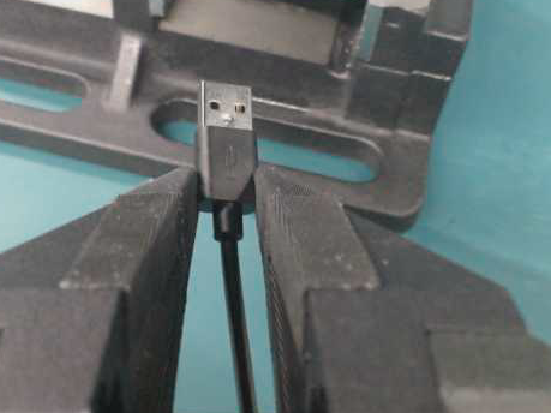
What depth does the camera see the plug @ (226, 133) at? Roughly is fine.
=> The plug @ (226, 133) appears at a camera distance of 17 centimeters.
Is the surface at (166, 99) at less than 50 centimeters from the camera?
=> yes
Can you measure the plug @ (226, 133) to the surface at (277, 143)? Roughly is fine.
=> The real-world distance between the plug @ (226, 133) and the surface at (277, 143) is approximately 9 centimeters.
